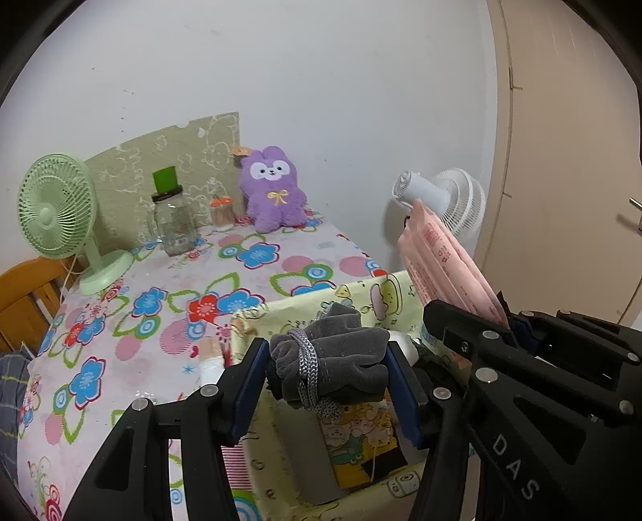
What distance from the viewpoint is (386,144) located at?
676 millimetres

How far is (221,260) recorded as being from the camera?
436 mm

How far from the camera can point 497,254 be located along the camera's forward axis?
963 millimetres

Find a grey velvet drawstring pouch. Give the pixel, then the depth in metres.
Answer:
(333,367), 0.097 metres

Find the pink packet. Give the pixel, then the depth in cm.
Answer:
(446, 264), 11.1 cm

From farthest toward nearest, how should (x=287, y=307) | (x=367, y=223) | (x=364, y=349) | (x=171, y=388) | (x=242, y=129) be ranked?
(x=367, y=223) → (x=242, y=129) → (x=171, y=388) → (x=287, y=307) → (x=364, y=349)

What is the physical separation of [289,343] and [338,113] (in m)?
0.677

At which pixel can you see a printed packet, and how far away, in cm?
[360,445], 14.1 cm

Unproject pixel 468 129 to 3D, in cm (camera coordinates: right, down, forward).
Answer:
(59.7, -62.2, 74.6)

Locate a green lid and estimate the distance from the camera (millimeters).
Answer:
(165, 180), 388 millimeters

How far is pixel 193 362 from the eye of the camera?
0.824 ft

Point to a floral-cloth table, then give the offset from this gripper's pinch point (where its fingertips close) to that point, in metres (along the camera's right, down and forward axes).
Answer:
(168, 293), offset (-0.263, -0.012, 0.230)

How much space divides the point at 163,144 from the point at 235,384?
2.042 feet

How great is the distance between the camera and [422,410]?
2.59 inches

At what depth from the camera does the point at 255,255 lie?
44.6cm

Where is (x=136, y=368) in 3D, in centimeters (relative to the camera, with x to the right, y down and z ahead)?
(-24.1, 11.3, 23.5)

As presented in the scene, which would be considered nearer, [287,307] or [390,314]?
[287,307]

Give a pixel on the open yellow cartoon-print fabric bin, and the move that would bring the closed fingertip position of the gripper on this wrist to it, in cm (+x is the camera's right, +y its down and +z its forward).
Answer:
(360, 293), offset (3.1, -2.4, 7.3)

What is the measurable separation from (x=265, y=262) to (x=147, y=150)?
431mm

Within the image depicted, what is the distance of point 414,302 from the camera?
0.751 ft

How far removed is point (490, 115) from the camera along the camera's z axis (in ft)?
2.314

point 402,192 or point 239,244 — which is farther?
point 402,192

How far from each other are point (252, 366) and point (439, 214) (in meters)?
0.690
